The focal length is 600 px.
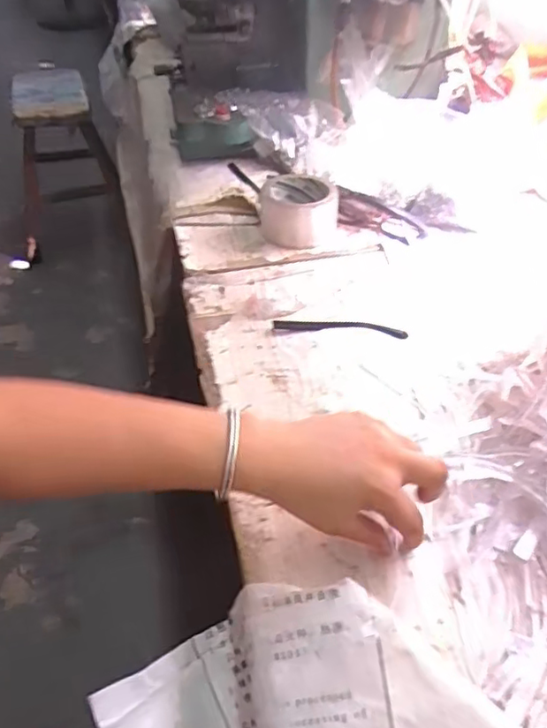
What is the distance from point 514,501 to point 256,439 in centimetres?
23.8

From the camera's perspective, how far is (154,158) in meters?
1.12

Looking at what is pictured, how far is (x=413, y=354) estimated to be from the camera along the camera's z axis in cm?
64.4

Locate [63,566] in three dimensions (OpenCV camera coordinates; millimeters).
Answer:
(-531, 513, 1530)

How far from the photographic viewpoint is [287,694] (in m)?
0.38

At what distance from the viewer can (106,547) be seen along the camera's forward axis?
61.98 inches

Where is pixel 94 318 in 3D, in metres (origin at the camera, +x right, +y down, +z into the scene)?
(-0.676, -0.170, 2.296)

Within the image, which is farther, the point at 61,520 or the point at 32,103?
the point at 32,103

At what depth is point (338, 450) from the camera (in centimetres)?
41.0

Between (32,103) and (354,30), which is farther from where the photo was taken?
(32,103)

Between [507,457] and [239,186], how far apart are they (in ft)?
2.19

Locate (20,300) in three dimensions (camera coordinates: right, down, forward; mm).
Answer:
(-1004, -252, 2432)

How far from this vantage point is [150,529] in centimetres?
160.6

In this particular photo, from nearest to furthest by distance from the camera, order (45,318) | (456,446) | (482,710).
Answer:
(482,710), (456,446), (45,318)

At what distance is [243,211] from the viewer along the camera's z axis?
2.912 ft

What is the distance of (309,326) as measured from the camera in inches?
27.00

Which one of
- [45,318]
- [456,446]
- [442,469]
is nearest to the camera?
[442,469]

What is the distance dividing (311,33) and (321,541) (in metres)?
1.00

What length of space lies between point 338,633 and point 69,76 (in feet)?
7.97

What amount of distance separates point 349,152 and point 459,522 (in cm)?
67.1

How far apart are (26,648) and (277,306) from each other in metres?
1.11

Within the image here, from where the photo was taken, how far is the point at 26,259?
2539 millimetres

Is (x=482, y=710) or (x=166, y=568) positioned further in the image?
(x=166, y=568)
